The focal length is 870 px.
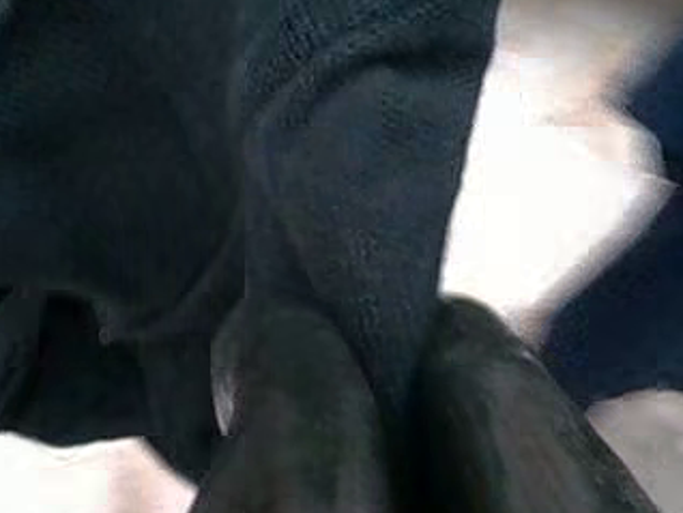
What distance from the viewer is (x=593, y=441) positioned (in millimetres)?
65

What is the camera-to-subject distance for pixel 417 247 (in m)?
0.079

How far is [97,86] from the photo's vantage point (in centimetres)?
13.5

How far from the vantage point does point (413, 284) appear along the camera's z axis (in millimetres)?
77

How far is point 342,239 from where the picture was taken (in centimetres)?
7.8

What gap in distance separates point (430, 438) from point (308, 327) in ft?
0.045

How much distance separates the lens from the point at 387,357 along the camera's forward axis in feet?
0.242

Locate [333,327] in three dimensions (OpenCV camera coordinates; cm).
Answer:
(-0.1, 0.6, 7.4)

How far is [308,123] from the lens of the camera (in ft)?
0.271

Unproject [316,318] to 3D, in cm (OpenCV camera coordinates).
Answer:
(-0.2, 0.5, 7.4)

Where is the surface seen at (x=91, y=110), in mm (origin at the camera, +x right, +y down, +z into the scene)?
(-40, -23, 136)

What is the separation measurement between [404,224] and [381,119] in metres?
0.010

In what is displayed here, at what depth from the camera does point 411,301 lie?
0.076 meters

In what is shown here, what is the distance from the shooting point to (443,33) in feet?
0.276
